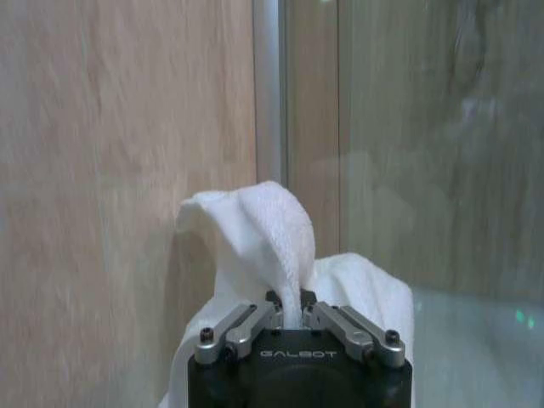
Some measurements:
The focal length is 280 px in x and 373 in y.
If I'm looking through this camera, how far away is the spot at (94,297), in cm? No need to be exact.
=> 23
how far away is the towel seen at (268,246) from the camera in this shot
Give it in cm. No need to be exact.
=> 19
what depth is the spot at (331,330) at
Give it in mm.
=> 151
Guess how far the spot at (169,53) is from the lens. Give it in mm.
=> 281
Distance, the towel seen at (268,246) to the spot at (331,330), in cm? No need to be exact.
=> 6
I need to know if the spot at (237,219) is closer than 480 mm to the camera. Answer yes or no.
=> Yes
